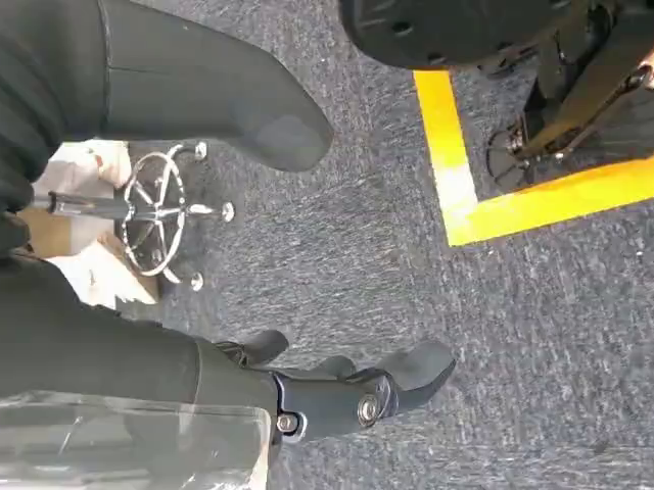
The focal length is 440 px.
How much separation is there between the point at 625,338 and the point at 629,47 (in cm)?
39.8

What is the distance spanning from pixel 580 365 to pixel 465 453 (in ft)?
0.748

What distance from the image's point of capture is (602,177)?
0.596 metres

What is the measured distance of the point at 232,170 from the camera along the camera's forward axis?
107.5 centimetres

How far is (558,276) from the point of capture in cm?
62.4

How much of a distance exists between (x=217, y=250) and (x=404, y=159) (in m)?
0.533

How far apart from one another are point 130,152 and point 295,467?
1.017 metres

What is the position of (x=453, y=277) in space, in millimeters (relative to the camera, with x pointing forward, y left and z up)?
(721, -207, -53)

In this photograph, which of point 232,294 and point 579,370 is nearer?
point 579,370

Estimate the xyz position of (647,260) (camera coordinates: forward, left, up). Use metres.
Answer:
(0.559, -0.414, -0.021)

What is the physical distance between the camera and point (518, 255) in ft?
2.164

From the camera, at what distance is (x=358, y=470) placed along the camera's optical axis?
2.650 ft

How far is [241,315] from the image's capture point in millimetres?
1025

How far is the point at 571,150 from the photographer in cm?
56.2

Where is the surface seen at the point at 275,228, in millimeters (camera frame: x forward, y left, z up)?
(976, 113, 37)

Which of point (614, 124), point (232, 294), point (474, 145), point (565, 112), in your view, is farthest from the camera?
point (232, 294)

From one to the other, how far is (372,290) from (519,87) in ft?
1.359

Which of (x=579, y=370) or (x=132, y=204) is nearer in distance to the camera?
(x=579, y=370)

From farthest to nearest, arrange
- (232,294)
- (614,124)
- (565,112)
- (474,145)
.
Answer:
(232,294) → (474,145) → (614,124) → (565,112)

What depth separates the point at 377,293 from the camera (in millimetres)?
807

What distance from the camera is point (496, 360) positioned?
670 millimetres

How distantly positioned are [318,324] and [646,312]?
0.546 metres
